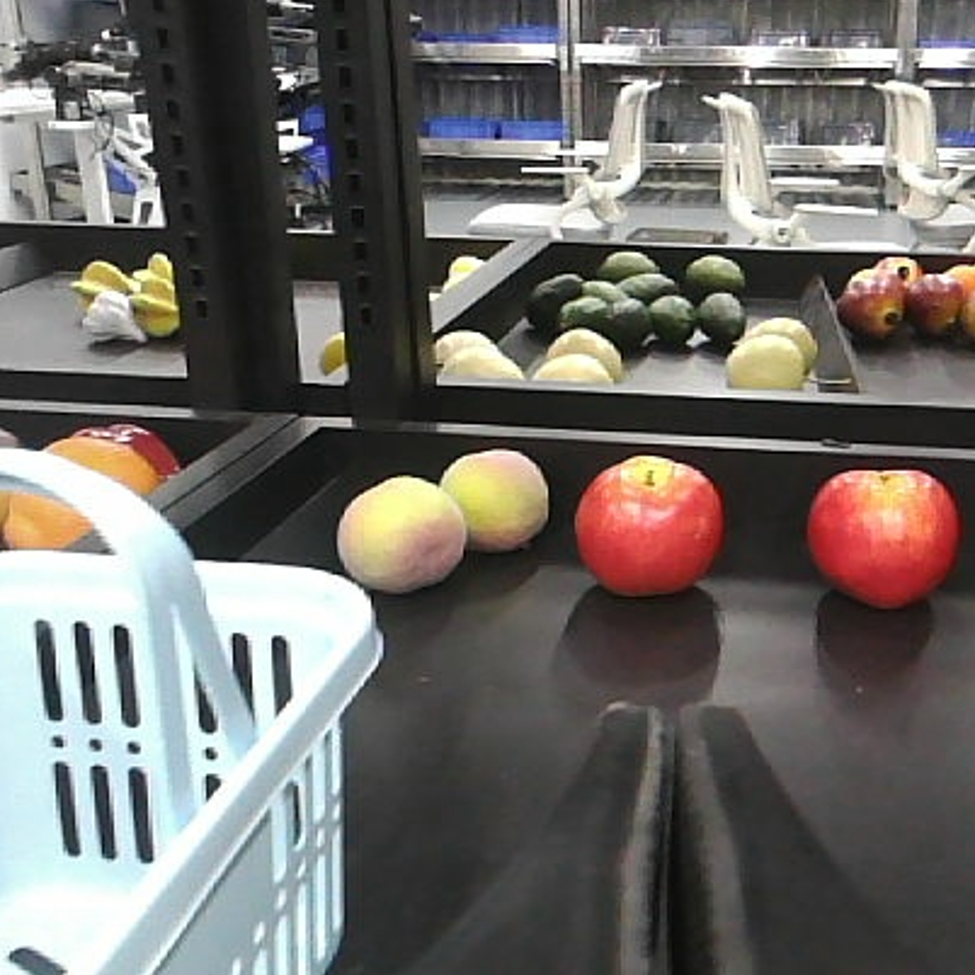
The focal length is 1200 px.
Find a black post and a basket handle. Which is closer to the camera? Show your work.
Black post: at (197, 1), depth ≈ 86.1 cm
Basket handle: at (127, 522), depth ≈ 30.5 cm
Depths: 30.5 < 86.1
Closer: basket handle
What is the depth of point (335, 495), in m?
0.904
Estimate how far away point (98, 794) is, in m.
0.507
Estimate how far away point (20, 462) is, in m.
0.304
